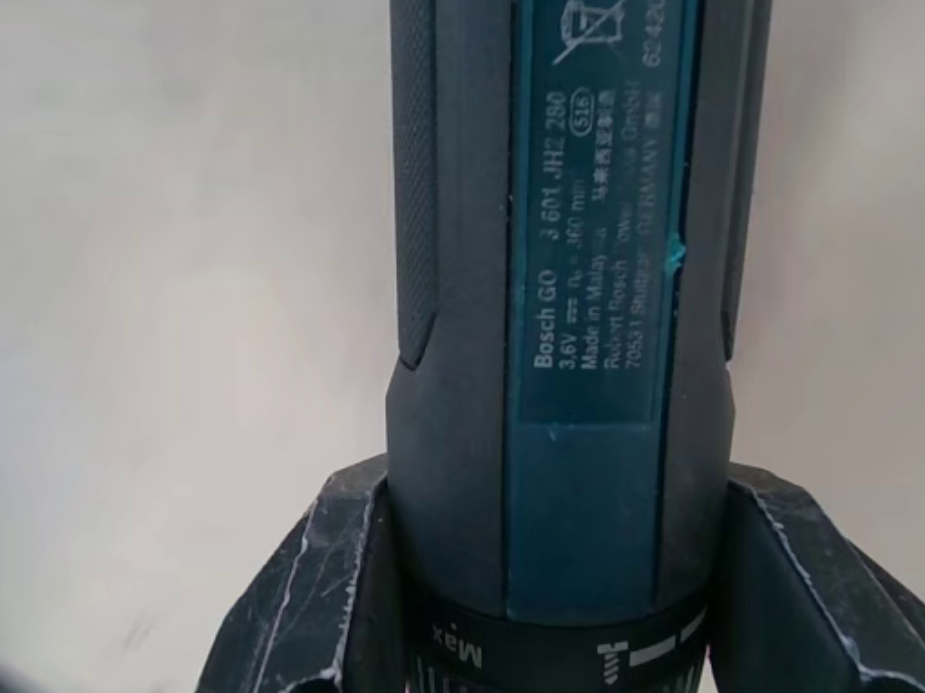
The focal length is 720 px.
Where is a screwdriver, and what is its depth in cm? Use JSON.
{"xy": [576, 100], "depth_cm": 5.9}
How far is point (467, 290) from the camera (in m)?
0.064
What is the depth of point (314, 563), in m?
0.067
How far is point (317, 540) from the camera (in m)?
0.070
